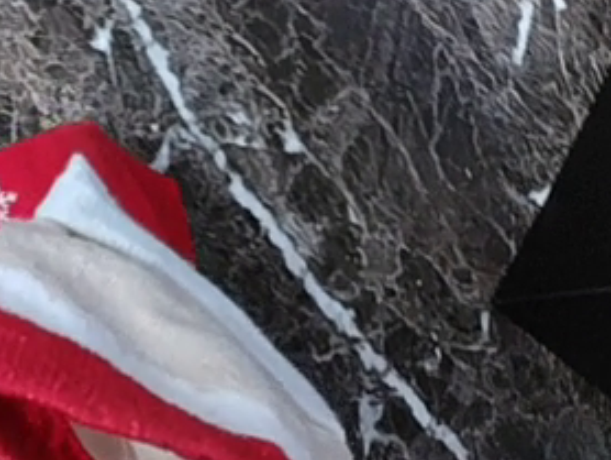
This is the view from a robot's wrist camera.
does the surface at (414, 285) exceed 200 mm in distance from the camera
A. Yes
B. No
A. Yes
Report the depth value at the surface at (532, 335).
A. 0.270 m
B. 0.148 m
A. 0.270 m
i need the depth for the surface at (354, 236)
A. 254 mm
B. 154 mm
A. 254 mm
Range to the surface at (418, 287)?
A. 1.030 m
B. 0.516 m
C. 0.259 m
C. 0.259 m
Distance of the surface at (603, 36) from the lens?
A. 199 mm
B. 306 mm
B. 306 mm
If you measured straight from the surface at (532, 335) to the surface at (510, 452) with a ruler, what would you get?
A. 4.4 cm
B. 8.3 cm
A. 4.4 cm
